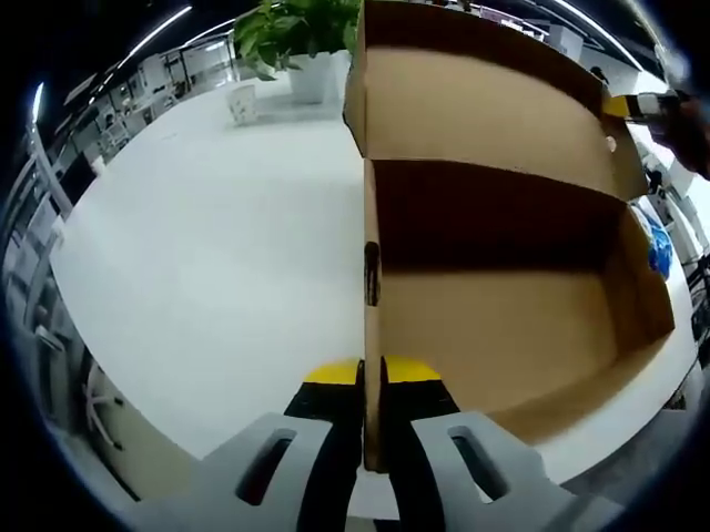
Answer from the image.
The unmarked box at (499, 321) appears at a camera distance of 163 mm.
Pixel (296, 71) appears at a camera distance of 371 mm.
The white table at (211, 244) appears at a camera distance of 214 mm.
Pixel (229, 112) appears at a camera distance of 489 mm.
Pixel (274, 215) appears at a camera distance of 234 mm.
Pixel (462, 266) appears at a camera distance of 192 mm.
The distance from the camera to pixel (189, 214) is 244 mm.
